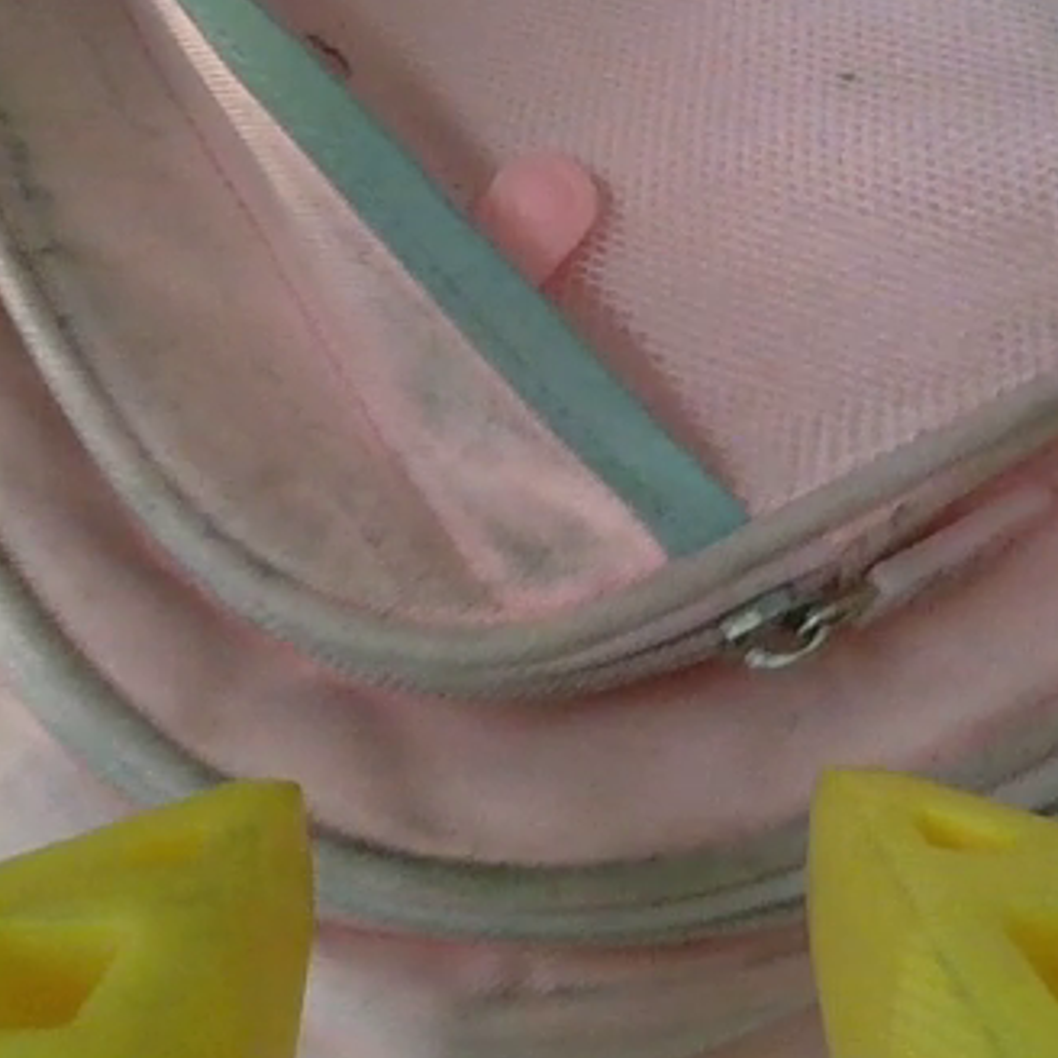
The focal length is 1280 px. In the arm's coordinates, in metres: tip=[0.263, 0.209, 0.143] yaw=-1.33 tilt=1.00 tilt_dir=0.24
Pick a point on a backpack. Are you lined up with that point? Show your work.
Backpack: at (549, 220)
Where the gripper would land, going straight down: (558, 921)
Offset right in the image ≈ 0.001 m
Offset up in the image ≈ 0.085 m
Image right, in the arm's axes = (cos(yaw), sin(yaw)) = (cos(-1.33), sin(-1.33)) = (0.238, -0.971)
Image up, in the arm's axes = (-sin(yaw), cos(yaw)) = (0.971, 0.238)
Move = offset right × image right + offset up × image up = 0.001 × (0.238, -0.971) + 0.085 × (0.971, 0.238) = (0.083, 0.019) m
Goal = tip + move = (0.263, 0.209) + (0.083, 0.019) = (0.346, 0.228) m
Length of the move = √(0.083² + 0.019²) = 0.085 m
Lined up (within 0.02 m)? 0.085 ≥ 0.02, so no
